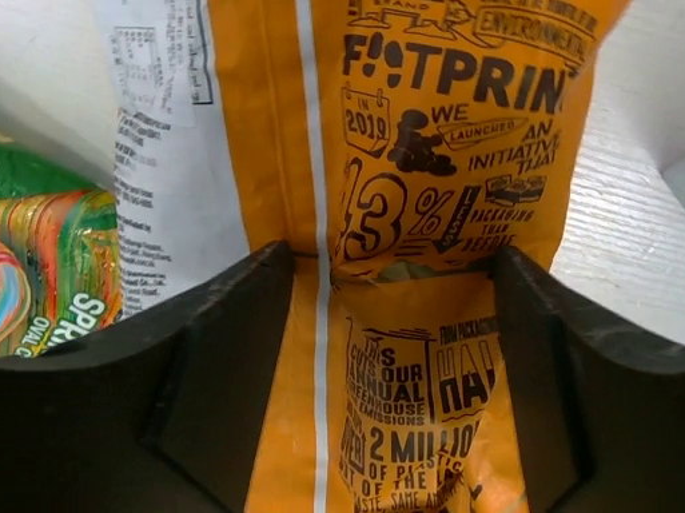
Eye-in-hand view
Relative to the camera, the large orange chip bag near (x=434, y=72) sits at a depth of 10.6cm.
Relative to the camera, the green-yellow packet near (x=47, y=259) sits at a depth of 17.6cm.
To center on the green-yellow packet near (x=47, y=259), the arm must translate left.
The lateral offset of the large orange chip bag near (x=434, y=72) from the gripper fingertips is 1.0cm right.
